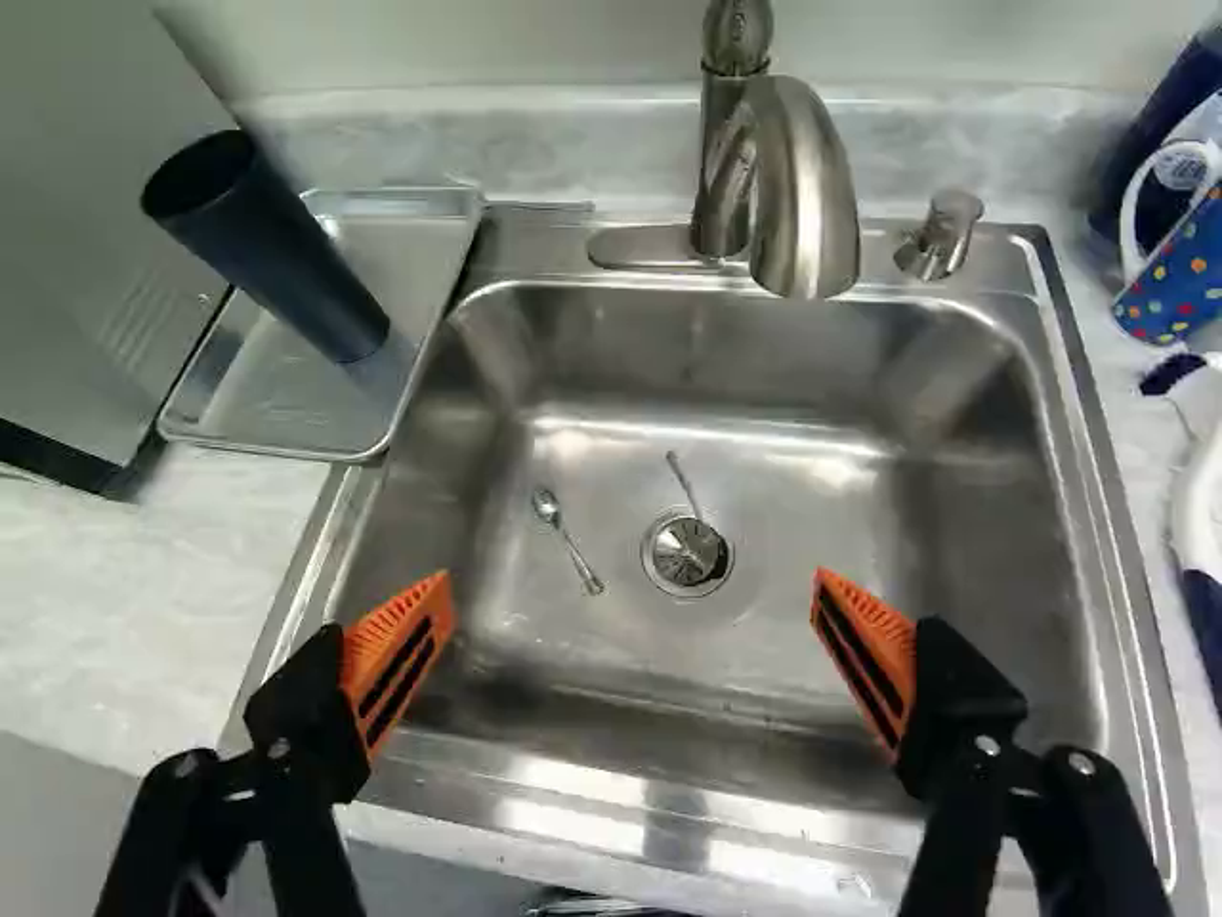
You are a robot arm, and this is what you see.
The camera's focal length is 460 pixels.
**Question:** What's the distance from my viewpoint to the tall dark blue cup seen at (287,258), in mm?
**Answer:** I'd say 337 mm.

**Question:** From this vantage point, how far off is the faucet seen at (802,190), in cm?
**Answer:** It's 20.1 cm away.

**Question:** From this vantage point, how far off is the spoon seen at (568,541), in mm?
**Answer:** That's 573 mm.

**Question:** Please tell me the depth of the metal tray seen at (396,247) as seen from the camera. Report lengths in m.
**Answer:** Estimated at 0.494 m.

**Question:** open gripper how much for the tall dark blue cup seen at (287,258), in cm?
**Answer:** 7.8 cm wide.

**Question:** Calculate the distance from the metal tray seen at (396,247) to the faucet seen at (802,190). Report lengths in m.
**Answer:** About 0.458 m apart.

